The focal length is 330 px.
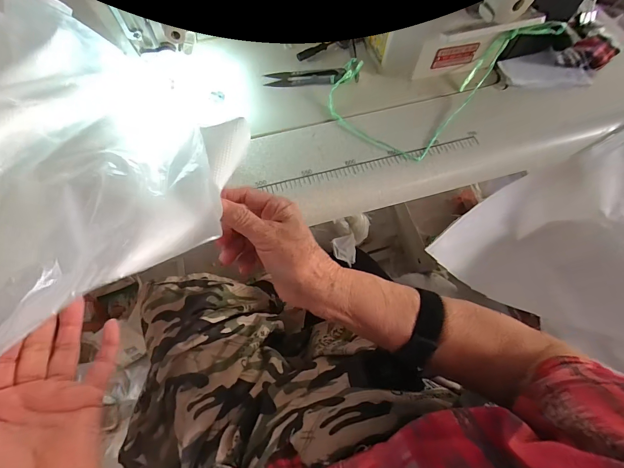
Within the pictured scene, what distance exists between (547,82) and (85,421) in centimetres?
56.8

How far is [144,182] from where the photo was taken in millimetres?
251

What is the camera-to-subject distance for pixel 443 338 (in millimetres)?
275

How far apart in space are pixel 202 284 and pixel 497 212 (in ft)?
1.498

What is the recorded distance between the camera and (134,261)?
8.03 inches

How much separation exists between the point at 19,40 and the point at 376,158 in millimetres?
398

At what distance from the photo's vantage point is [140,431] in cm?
42.9

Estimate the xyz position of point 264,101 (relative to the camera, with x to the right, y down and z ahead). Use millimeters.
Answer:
(-56, -158, 399)

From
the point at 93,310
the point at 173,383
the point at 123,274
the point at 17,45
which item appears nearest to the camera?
the point at 123,274

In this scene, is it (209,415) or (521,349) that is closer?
(521,349)

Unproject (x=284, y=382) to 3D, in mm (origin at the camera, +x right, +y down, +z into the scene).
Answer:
(-34, 182, 410)

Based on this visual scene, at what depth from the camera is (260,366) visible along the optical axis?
46.9 centimetres

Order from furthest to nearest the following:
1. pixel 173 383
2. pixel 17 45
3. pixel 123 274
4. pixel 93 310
pixel 93 310 > pixel 173 383 > pixel 17 45 > pixel 123 274

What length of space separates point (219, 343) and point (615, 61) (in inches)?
24.67

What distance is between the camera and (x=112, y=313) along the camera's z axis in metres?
0.840

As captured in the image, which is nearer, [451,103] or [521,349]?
[521,349]

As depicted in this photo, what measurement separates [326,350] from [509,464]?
0.263 metres

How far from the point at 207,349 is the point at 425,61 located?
466mm

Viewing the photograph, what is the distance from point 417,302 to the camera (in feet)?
0.921

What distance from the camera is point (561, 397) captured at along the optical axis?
0.220 m

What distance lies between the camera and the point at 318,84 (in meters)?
0.404

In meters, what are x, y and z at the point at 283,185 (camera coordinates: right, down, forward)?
(-0.030, -0.051, 0.349)
